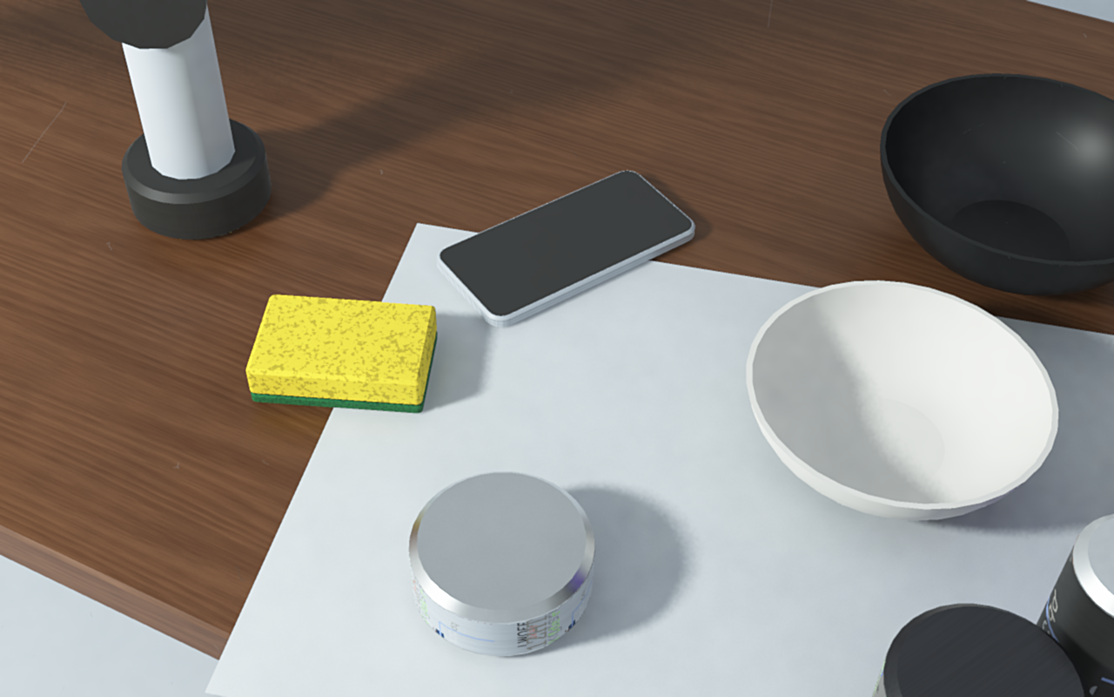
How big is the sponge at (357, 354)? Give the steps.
Actual span ≈ 9.4 cm
Opposite edges: (253, 347), (433, 360)
Span in pixels = √((433 - 253)² + (360 - 347)²) = 180 px
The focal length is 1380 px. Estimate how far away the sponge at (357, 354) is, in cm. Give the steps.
Distance from the camera = focal length · actual span / span in pixels = 1380 · 9.4 / 180 = 72.1 cm
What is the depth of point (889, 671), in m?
0.501
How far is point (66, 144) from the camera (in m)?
0.883
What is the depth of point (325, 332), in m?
0.733
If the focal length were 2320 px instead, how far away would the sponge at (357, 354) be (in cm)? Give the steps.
Distance from the camera = focal length · actual span / span in pixels = 2320 · 9.4 / 180 = 121.2 cm
